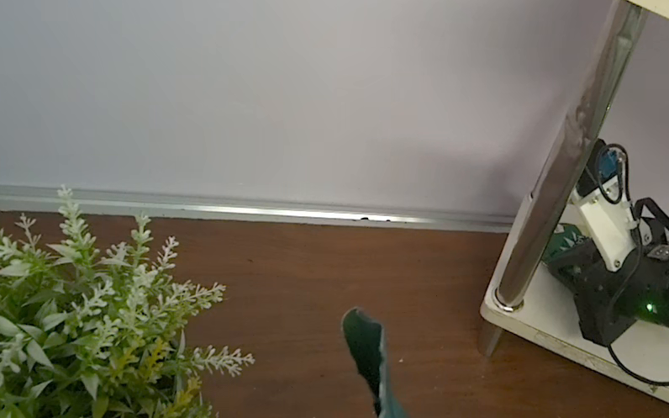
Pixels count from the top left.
| 3D distance between point 413,230 and the potted plant at 14,370 (m) | 0.414 |
| depth reading for the potted plant at 14,370 (m) | 0.282 |
| farther from camera (point 38,74 vs point 608,91) | point 38,74 |
| distance from camera to point 636,408 (m) | 0.483 |
| farther of point 601,197 and point 476,134 | point 476,134 |
| point 636,408 ↔ point 608,91 distance (m) | 0.298 |
